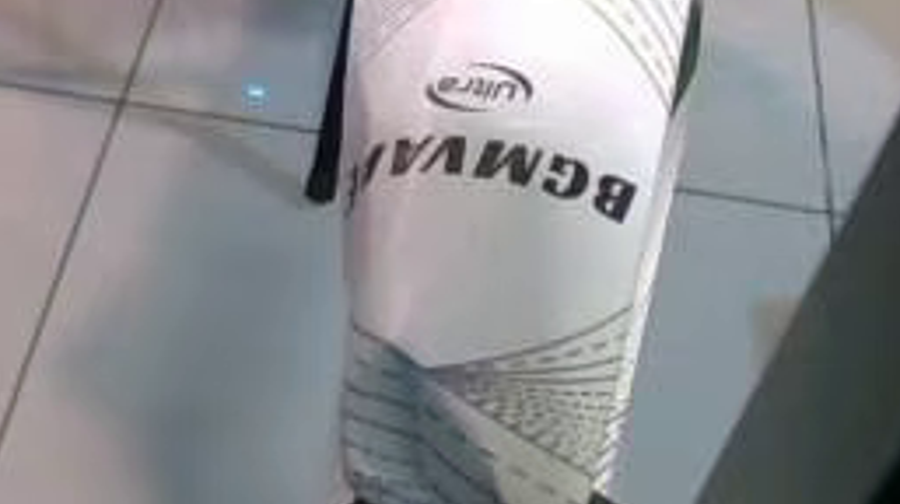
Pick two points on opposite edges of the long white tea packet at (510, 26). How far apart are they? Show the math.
Physical size ≈ 2.4 cm
Edge pixels: (351, 5), (684, 50)
Size in the image = √((684 − 351)² + (50 − 5)²) = 336 px
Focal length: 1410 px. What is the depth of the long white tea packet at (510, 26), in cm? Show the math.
Depth = focal length × physical size / size in the image = 1410 × 2.4 / 336 = 10.1 cm
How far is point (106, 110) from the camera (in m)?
1.126
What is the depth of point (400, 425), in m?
0.092
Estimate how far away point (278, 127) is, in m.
1.133
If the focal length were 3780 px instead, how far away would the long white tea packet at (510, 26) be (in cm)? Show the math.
Depth = focal length × physical size / size in the image = 3780 × 2.4 / 336 = 27.0 cm
